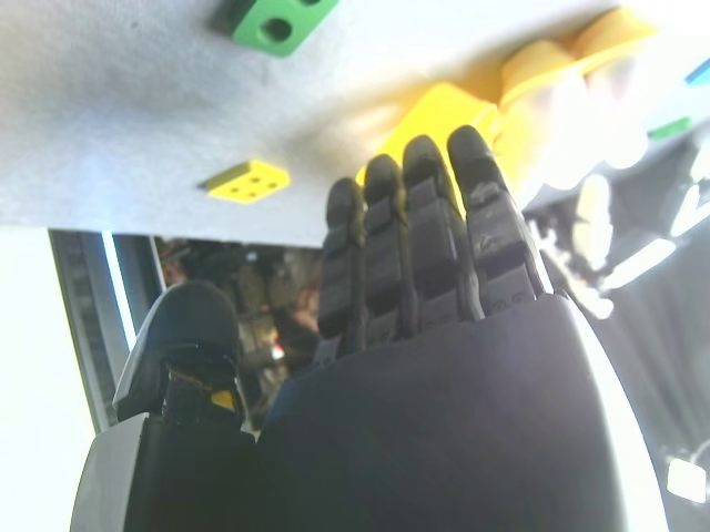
Q1. Pick the nearer of the point at (548, 28) and the point at (51, 462).
A1. the point at (548, 28)

Q2. distance from camera to the point at (620, 88)? Report lengths in m.
A2. 0.19 m

Q3. Find the depth of the point at (551, 88). Report lengths in m.
A3. 0.19 m

Q4. Q: distance between the point at (51, 462) and the point at (557, 109)? Report lengths in m.
A4. 0.49 m

Q5. How far away from the viewer does the point at (658, 38) sit? Report lengths in m.
A5. 0.18 m

Q6. From the point at (658, 38), how far is the point at (551, 88)? Report lengths in m.
A6. 0.05 m

Q7. Say the depth of the point at (43, 204). Report lengths in m.
A7. 0.20 m

